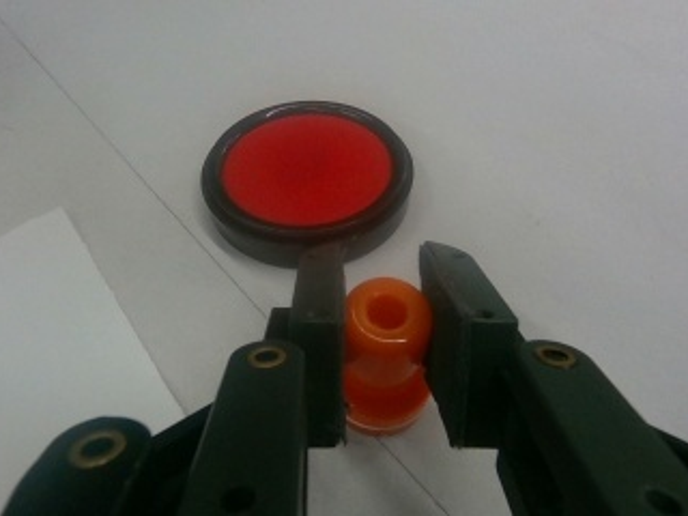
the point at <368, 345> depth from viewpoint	3 inches
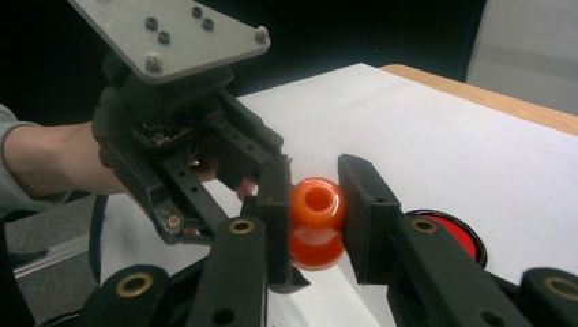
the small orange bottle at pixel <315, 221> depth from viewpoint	3 inches
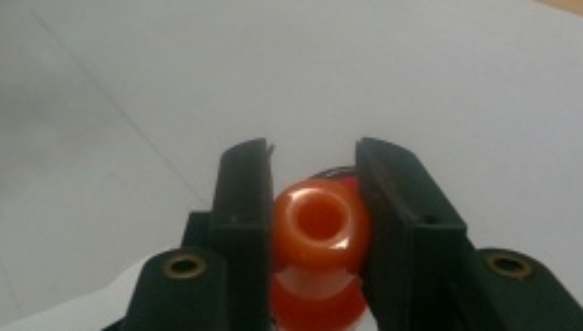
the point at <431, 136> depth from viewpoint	11 inches
